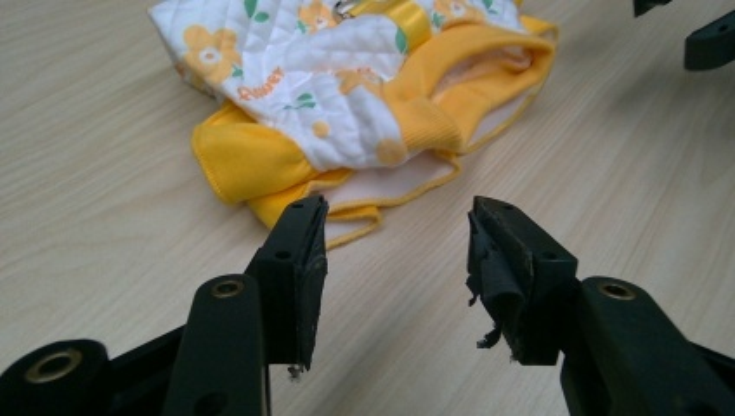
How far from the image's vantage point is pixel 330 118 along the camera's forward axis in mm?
153

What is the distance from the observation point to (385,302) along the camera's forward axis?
0.483ft

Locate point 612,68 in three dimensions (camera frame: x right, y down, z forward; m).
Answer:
(0.166, -0.095, 0.253)

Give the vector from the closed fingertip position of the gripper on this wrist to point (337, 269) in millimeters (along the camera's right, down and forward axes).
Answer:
(-22, 23, 42)

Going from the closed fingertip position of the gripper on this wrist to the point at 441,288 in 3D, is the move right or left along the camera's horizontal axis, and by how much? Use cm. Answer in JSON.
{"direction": "right", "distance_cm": 2.0}

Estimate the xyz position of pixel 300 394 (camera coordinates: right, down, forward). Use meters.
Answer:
(-0.023, 0.063, 0.126)

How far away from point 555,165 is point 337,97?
120mm

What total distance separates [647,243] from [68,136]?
0.918ft

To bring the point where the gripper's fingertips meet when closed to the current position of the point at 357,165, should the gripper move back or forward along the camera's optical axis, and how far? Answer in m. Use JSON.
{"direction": "forward", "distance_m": 0.041}

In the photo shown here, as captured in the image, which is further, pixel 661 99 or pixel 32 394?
pixel 661 99

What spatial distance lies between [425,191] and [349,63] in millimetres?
71

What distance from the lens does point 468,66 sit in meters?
0.196

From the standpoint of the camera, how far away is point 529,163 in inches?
7.69

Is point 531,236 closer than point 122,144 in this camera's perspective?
Yes

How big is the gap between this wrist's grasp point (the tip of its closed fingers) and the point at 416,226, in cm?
5.8

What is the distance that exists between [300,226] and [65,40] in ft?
0.764

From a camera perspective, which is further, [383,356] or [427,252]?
[427,252]

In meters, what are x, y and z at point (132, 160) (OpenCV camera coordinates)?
(-0.110, -0.022, 0.175)

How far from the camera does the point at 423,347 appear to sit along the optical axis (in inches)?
5.46

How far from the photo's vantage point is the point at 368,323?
142 millimetres

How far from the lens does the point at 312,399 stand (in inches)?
4.96

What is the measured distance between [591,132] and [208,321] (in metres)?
0.225

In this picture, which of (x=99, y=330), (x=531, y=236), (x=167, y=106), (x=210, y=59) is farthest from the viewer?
(x=167, y=106)

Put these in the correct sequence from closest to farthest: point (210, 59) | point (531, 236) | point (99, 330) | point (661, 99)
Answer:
point (531, 236), point (99, 330), point (210, 59), point (661, 99)

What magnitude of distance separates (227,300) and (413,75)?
0.487ft

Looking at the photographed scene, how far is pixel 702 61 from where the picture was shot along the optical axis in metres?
0.175

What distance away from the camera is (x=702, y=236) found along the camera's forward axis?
0.589 feet
